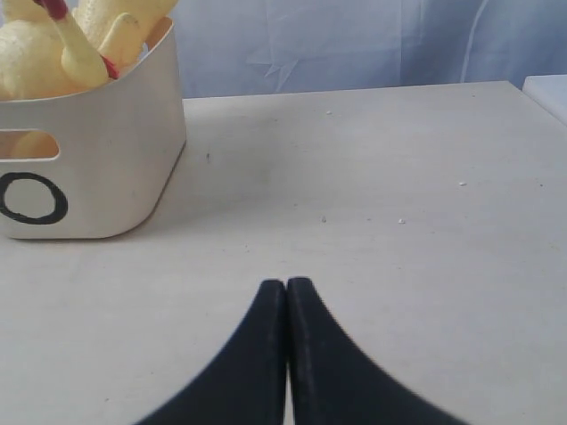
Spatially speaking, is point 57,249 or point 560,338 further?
point 57,249

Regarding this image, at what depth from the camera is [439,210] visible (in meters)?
0.426

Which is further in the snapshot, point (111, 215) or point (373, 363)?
point (111, 215)

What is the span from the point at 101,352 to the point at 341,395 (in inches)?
11.30

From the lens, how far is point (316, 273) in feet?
1.194

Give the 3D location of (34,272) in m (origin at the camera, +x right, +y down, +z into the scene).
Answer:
(-0.209, 0.050, 0.374)

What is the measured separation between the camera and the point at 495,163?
0.489 m

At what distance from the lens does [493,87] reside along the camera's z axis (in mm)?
649

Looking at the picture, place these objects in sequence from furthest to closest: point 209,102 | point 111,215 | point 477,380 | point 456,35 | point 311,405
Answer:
point 456,35 > point 209,102 > point 111,215 > point 477,380 > point 311,405

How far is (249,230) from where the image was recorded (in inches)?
16.24

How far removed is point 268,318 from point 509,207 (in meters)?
0.398

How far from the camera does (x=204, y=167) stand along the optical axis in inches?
19.83

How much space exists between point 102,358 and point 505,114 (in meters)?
0.549

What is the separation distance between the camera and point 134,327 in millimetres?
327

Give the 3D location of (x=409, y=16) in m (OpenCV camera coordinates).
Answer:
(0.204, -0.317, 0.703)

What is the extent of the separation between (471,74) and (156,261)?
25.74 inches

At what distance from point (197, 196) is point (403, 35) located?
47.8cm

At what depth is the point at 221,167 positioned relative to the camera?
503 mm

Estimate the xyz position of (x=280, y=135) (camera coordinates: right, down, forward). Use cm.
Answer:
(-0.4, -9.8, 55.8)

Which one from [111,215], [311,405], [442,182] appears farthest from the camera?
[442,182]

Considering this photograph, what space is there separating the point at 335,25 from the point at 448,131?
286 mm

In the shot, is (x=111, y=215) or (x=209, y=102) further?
(x=209, y=102)

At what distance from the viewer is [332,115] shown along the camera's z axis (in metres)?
0.602
